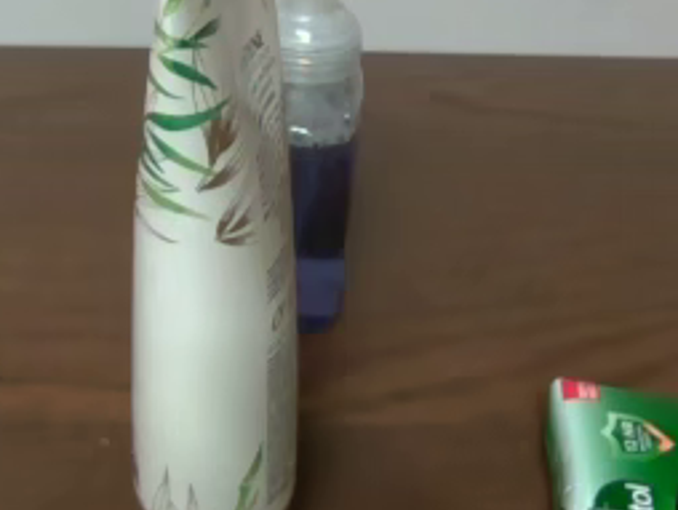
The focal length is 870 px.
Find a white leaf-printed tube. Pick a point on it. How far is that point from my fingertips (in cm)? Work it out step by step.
Where the fingertips would meet: at (249, 488), depth ≈ 9.5 cm
White leaf-printed tube: at (214, 236), depth ≈ 20.0 cm
Forward = object depth − fingertip depth = 20.0 − 9.5 = 10.5 cm
Right of the fingertips ≈ -0.8 cm
Down from the fingertips ≈ -2.0 cm
Total distance = √(forward² + right² + down²) = √(10.5² + (-0.8)² + (-2.0)²) = 10.7 cm
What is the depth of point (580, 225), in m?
0.44
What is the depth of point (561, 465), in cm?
28.8
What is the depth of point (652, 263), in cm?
41.7
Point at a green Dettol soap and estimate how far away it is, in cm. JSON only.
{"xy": [623, 431], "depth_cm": 29.0}
